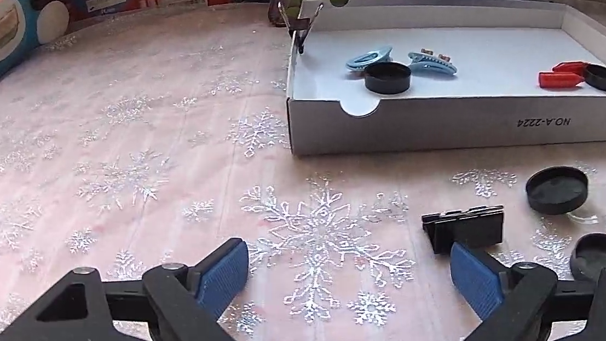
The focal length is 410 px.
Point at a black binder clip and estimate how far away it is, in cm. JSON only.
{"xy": [464, 226], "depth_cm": 16.6}
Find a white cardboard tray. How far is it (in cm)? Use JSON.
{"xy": [491, 128], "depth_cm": 22.3}
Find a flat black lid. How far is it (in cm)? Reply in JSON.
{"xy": [604, 255], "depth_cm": 15.8}
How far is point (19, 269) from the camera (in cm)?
14.9
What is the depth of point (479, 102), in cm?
21.3
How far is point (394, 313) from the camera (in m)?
0.147
